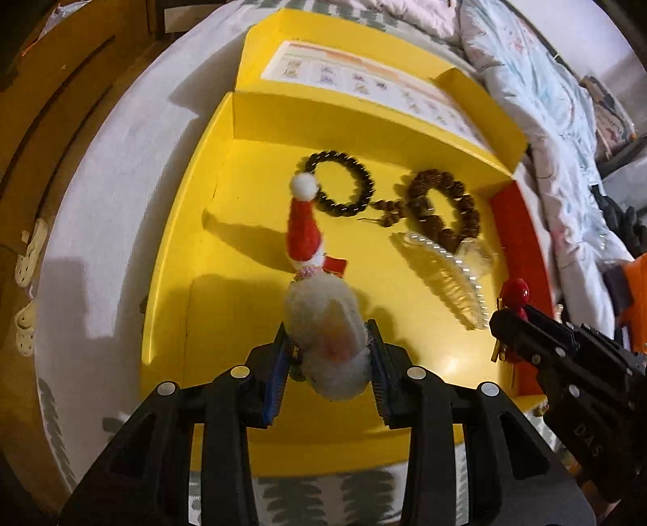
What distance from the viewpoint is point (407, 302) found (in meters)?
0.193

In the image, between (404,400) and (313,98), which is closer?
(404,400)

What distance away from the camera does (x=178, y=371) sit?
127 mm

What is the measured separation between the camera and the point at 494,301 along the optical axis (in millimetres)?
220

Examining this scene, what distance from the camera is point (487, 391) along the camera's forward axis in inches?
2.45

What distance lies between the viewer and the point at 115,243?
0.145 metres

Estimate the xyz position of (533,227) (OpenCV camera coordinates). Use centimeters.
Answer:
(23.9, -4.2, 21.2)

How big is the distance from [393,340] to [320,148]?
185mm

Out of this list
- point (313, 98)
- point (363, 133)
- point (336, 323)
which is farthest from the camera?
point (363, 133)

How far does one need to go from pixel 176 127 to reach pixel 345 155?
170 millimetres

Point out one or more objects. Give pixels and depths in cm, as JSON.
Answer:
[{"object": "white fluffy bunny clip", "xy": [330, 344], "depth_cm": 9.3}, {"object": "open yellow box", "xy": [178, 283], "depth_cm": 13.2}]

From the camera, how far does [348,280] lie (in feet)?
0.613

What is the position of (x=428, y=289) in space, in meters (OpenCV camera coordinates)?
(0.089, 0.022, 0.201)

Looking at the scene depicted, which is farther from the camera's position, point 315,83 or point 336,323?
point 315,83

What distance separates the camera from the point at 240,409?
65 mm

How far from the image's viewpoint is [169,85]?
0.200 meters

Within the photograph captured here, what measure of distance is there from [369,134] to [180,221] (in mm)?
179

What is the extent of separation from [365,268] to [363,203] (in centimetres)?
5.5
